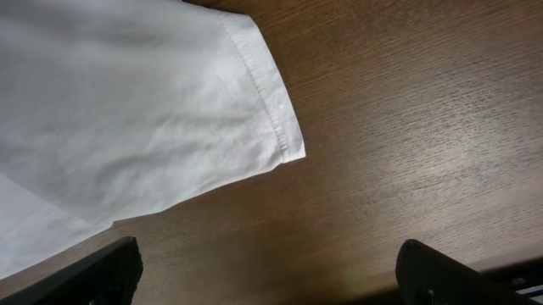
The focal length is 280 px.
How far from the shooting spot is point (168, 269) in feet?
0.911

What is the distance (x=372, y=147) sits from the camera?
0.228 metres

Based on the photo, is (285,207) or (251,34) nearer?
(251,34)

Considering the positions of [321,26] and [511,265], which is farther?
[511,265]

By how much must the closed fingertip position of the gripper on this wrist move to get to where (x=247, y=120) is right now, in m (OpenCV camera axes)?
(-0.017, -0.060, 0.127)

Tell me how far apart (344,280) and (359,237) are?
0.173ft

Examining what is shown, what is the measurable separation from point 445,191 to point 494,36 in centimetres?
12.6

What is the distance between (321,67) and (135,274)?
0.176 metres

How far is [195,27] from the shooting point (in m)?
0.198

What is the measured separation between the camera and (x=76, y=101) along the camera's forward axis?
219 millimetres

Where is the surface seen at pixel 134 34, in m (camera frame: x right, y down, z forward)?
(-0.099, -0.086, 0.201)

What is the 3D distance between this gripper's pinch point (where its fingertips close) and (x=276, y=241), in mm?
175

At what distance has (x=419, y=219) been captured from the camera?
250 millimetres

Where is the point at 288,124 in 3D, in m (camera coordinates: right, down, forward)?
(0.016, -0.021, 0.222)

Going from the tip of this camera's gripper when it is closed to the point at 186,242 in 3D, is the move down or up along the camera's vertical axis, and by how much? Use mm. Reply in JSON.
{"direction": "down", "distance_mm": 53}

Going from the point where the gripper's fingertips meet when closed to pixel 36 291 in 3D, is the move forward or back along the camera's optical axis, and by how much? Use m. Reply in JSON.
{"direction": "back", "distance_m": 0.037}

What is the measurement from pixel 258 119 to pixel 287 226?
0.105 m

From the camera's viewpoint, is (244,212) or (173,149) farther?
(244,212)

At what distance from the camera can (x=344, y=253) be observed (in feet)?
0.871

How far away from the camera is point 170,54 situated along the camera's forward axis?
20.5 centimetres

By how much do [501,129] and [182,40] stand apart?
259 millimetres

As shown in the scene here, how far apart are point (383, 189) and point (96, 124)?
250 mm

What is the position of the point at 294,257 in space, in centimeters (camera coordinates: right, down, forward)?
(2.5, 10.3, 26.8)

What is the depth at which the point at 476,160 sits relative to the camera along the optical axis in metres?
0.229

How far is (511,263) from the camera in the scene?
0.871ft
